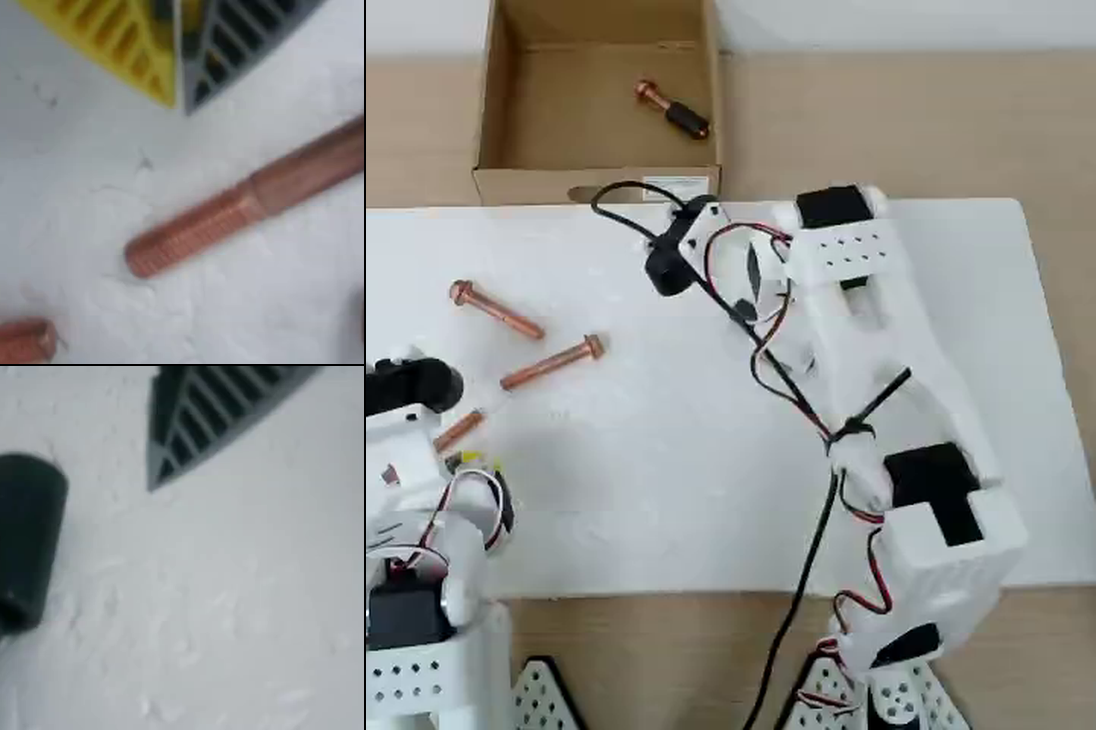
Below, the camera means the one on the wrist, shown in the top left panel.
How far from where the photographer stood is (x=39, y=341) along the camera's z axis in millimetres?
130

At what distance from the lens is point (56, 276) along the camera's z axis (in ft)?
0.469

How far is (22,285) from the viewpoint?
0.466 feet

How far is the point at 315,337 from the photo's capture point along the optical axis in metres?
0.144

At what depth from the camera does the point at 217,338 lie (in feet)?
0.465

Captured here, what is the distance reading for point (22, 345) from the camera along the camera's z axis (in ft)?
0.426

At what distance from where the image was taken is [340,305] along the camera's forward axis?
0.146 m
